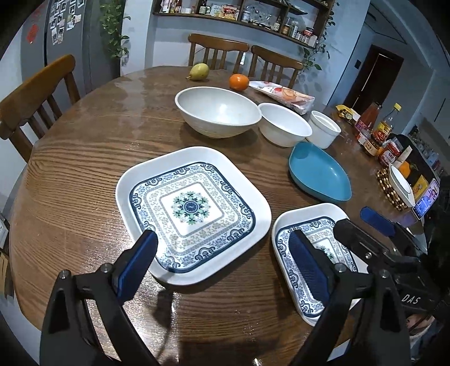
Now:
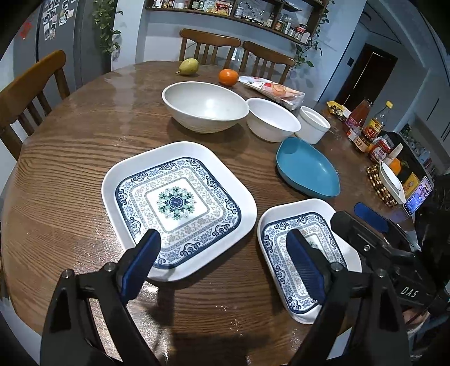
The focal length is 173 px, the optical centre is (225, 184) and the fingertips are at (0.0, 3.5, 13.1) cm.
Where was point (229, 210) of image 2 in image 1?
[243, 214]
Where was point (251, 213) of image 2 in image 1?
[266, 218]
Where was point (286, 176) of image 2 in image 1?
[299, 181]
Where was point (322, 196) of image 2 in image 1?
[334, 200]
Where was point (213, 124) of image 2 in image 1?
[226, 129]
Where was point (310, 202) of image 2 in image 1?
[322, 207]
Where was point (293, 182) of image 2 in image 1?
[305, 186]
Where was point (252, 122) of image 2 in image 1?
[265, 127]
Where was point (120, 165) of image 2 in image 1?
[134, 169]
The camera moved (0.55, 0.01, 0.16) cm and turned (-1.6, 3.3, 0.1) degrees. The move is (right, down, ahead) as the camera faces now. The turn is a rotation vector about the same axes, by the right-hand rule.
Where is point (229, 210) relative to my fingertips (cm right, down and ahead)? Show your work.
Same point in image 1: (243, 214)
Lens distortion: small
With the camera's turn undone = (243, 214) rotated by (1.6, -3.3, -0.1) degrees = (233, 209)
Shift in x = 233 - 229 = 4 px, too small to triangulate
Estimated depth ≈ 20.0 cm
Right of the camera = (x - centre x) × depth / focal length = (229 - 225) × 20.0 / 173 = 0.5 cm
Down from the camera = (y - centre y) × depth / focal length = (210 - 184) × 20.0 / 173 = 3.0 cm
Offset = (right, down, depth) - fingertips = (0.5, 3.0, 20.0) - (0.0, 3.5, 13.1) = (0.5, -0.5, 6.9) cm
Would closing now pinch that exact spot? no
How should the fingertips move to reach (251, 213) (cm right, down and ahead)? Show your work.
Same point in image 1: (266, 218)
Lens distortion: small
With the camera's turn undone = (266, 218) rotated by (1.6, -3.3, -0.1) degrees = (255, 213)
Shift in x = 255 - 251 = 4 px, too small to triangulate
Estimated depth ≈ 18.8 cm
Right of the camera ≈ 2.9 cm
Down from the camera ≈ 3.3 cm
Offset = (right, down, depth) - fingertips = (2.9, 3.3, 18.8) - (0.0, 3.5, 13.1) = (2.9, -0.2, 5.7) cm
Would closing now pinch that exact spot? no
